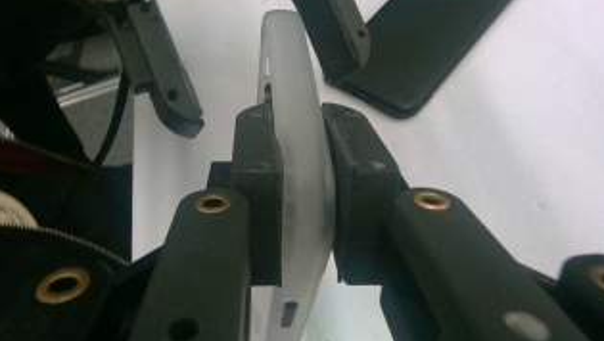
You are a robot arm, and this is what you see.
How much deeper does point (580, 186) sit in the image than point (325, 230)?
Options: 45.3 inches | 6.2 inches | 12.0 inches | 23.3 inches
6.2 inches
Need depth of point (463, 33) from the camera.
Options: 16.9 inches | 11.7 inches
11.7 inches
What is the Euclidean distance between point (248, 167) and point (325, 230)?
0.8 inches
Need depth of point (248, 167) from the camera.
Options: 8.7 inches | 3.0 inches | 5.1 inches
3.0 inches
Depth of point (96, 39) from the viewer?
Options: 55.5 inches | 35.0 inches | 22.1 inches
55.5 inches
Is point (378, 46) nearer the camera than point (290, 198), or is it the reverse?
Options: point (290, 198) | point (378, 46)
point (290, 198)
